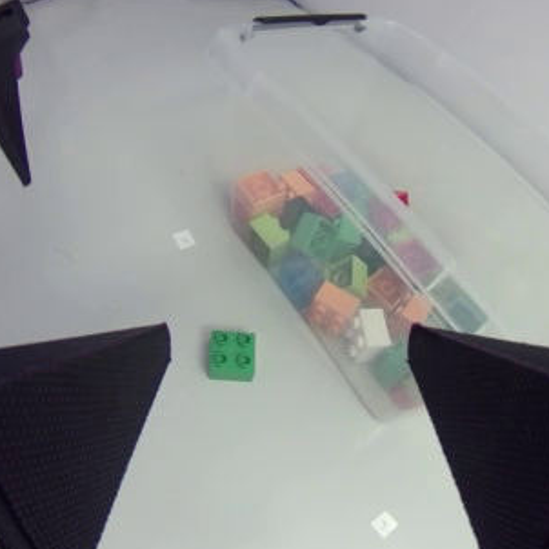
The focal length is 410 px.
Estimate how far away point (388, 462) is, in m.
0.261
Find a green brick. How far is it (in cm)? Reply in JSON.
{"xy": [233, 355], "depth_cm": 27.5}
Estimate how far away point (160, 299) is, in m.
0.312
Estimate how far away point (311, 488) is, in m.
0.241
